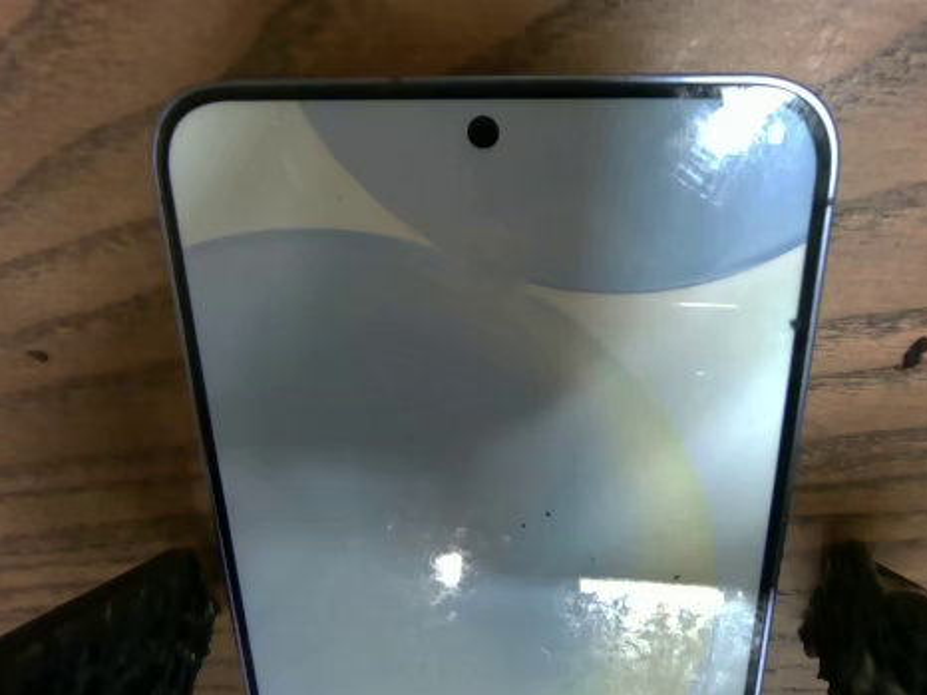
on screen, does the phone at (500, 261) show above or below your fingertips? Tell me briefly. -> In the photo, the phone at (500, 261) is above the fingertips.
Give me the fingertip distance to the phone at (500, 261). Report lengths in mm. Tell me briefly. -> From the fingertips, the distance to the phone at (500, 261) comes to 50 mm.
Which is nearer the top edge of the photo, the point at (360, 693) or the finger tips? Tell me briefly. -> The finger tips are closer to the top edge than the point at (360, 693).
